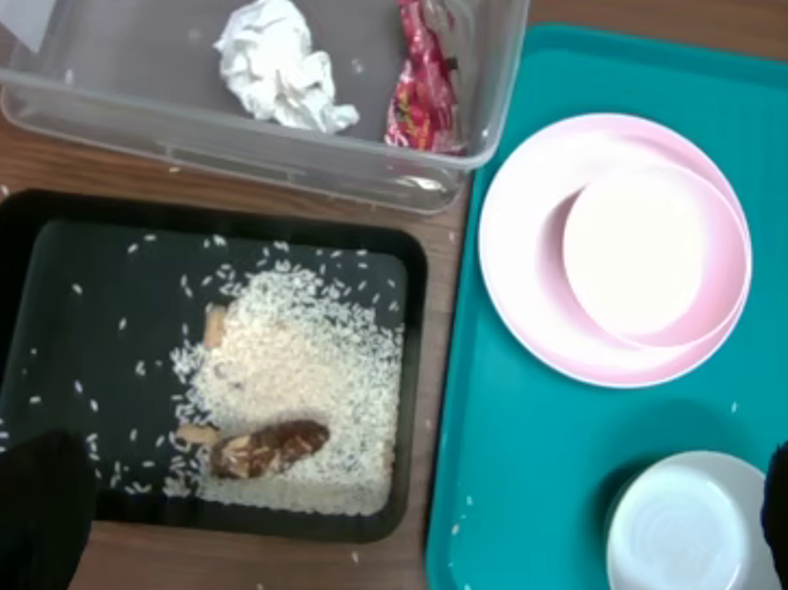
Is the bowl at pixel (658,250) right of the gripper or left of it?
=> I'd say right.
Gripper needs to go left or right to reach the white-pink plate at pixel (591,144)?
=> I'd say right.
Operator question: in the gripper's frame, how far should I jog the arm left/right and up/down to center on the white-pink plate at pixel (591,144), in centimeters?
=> You'd move 11.0 centimeters right and 9.6 centimeters down.
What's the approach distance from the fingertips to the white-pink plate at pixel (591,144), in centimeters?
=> 39.0 centimeters more.
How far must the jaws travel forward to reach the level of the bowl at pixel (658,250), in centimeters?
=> Still 35.1 centimeters.
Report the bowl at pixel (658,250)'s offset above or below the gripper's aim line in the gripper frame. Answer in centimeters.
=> Move 15.8 centimeters down.
